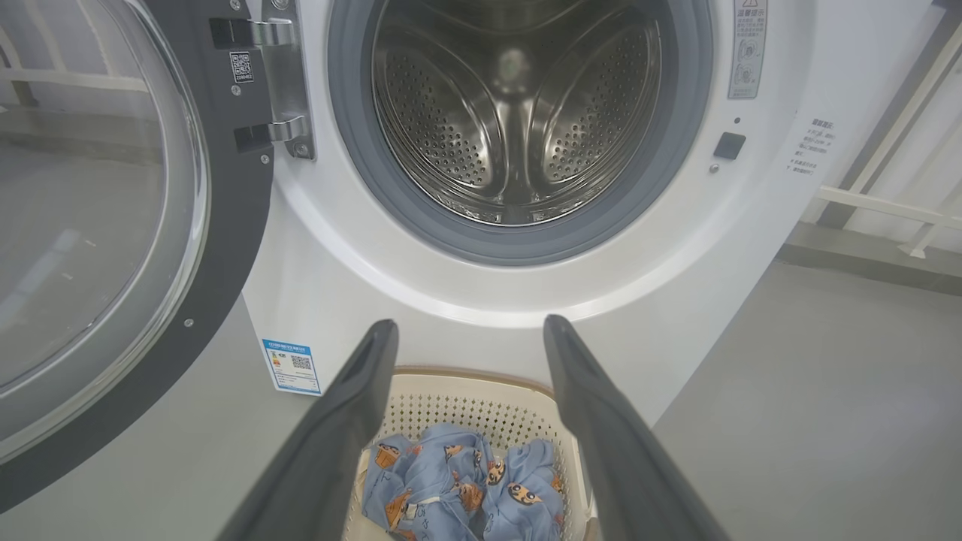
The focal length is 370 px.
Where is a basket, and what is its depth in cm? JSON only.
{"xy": [506, 410], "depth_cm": 49.6}
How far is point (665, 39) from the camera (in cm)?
28.9
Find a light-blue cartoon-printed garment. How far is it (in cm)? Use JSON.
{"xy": [522, 504], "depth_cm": 36.8}
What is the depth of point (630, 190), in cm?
35.2
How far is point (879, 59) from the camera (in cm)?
26.4
